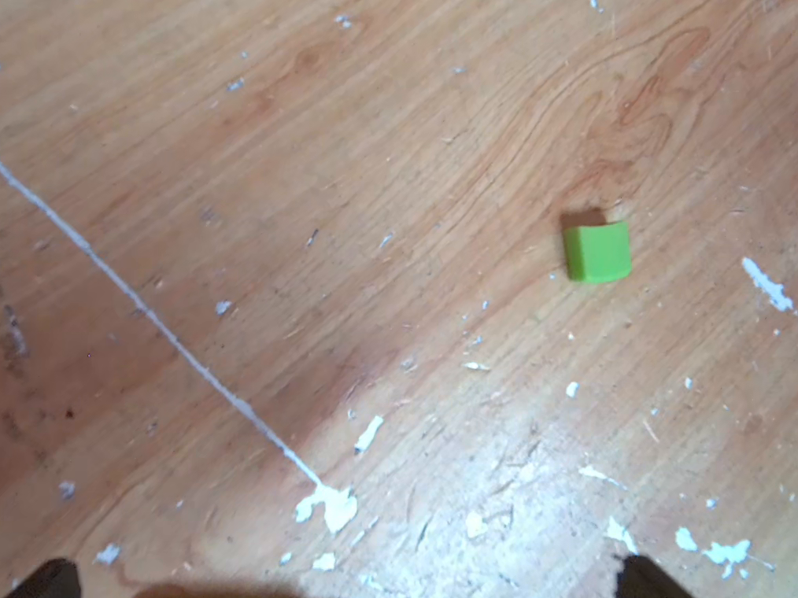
Give your best guess for how wide the green cover at 599,252 is. Measure in meters. Answer in a sentence.
=> It measures about 0.020 m.
Could you estimate how far the green cover at 599,252 is from the camera in meters? Tell me briefly.
=> Close to 0.162 m.
